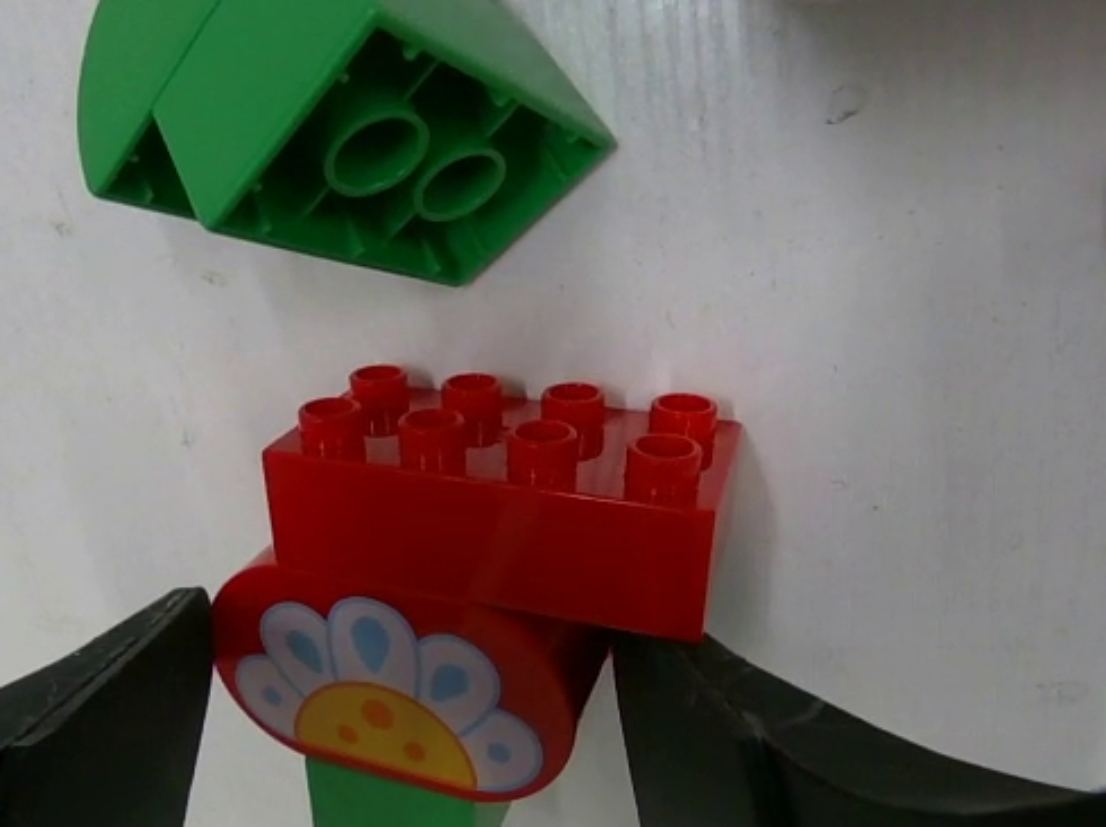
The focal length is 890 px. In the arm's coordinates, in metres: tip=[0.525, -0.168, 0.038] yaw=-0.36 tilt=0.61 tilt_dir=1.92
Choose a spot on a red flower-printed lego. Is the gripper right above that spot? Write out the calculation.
Red flower-printed lego: pixel (394, 683)
Going straight down, the gripper lands at: (410, 610)
Gap right in the image ≈ 0.009 m
Gap up in the image ≈ 0.004 m
Image right, in the arm's axes = (cos(yaw), sin(yaw)) = (cos(-0.36), sin(-0.36)) = (0.936, -0.352)
Image up, in the arm's axes = (-sin(yaw), cos(yaw)) = (0.352, 0.936)
Move = gap right × image right + gap up × image up = 0.009 × (0.936, -0.352) + 0.004 × (0.352, 0.936) = (0.010, 0.001) m
Goal = tip + move = (0.525, -0.168) + (0.010, 0.001) = (0.535, -0.167) m
Distance to move = √(0.010² + 0.001²) = 0.010 m
Lined up (within 0.02 m)? 0.010 < 0.02, so yes
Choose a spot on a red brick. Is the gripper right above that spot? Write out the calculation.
Red brick: pixel (507, 514)
Going straight down, the gripper lands at: (410, 610)
Gap right in the image ≈ 0.026 m
Gap up in the image ≈ 0.032 m
Image right, in the arm's axes = (cos(yaw), sin(yaw)) = (cos(-0.36), sin(-0.36)) = (0.936, -0.352)
Image up, in the arm's axes = (-sin(yaw), cos(yaw)) = (0.352, 0.936)
Move = gap right × image right + gap up × image up = 0.026 × (0.936, -0.352) + 0.032 × (0.352, 0.936) = (0.036, 0.021) m
Goal = tip + move = (0.525, -0.168) + (0.036, 0.021) = (0.561, -0.147) m
Distance to move = √(0.036² + 0.021²) = 0.042 m
Lined up (within 0.02 m)? 0.042 ≥ 0.02, so no
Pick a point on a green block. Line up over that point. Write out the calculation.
Green block: pixel (405, 823)
Going straight down, the gripper lands at: (410, 610)
Gap right in the image ≈ 0.009 m
Gap up in the image ≈ -0.027 m
Image right, in the arm's axes = (cos(yaw), sin(yaw)) = (cos(-0.36), sin(-0.36)) = (0.936, -0.352)
Image up, in the arm's axes = (-sin(yaw), cos(yaw)) = (0.352, 0.936)
Move = gap right × image right + gap up × image up = 0.009 × (0.936, -0.352) + (-0.027) × (0.352, 0.936) = (-0.001, -0.028) m
Goal = tip + move = (0.525, -0.168) + (-0.001, -0.028) = (0.524, -0.196) m
Distance to move = √((-0.001)² + (-0.028)²) = 0.028 m
Lined up before the move (within 0.02 m)? 0.028 ≥ 0.02, so no
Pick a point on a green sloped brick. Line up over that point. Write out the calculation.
Green sloped brick: pixel (338, 107)
Going straight down, the gripper lands at: (410, 610)
Gap right in the image ≈ 0.006 m (measured parallel to the ground, though from here the point appears left of the landing spot)
Gap up in the image ≈ 0.077 m
Image right, in the arm's axes = (cos(yaw), sin(yaw)) = (cos(-0.36), sin(-0.36)) = (0.936, -0.352)
Image up, in the arm's axes = (-sin(yaw), cos(yaw)) = (0.352, 0.936)
Move = gap right × image right + gap up × image up = 0.006 × (0.936, -0.352) + 0.077 × (0.352, 0.936) = (0.033, 0.070) m
Goal = tip + move = (0.525, -0.168) + (0.033, 0.070) = (0.558, -0.098) m
Distance to move = √(0.033² + 0.070²) = 0.077 m
Lined up before the move (within 0.02 m)? 0.077 ≥ 0.02, so no
